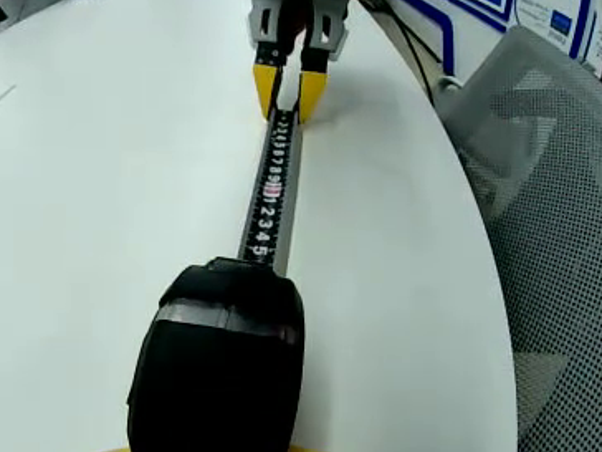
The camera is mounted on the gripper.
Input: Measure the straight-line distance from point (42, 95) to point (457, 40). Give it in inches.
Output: 111.1 in
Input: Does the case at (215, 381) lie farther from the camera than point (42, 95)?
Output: Nope
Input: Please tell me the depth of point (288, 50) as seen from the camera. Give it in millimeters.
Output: 286 mm
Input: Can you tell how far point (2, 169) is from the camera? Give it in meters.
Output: 0.237 m
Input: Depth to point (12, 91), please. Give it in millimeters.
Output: 358 mm
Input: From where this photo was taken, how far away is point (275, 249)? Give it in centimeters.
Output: 19.9 cm
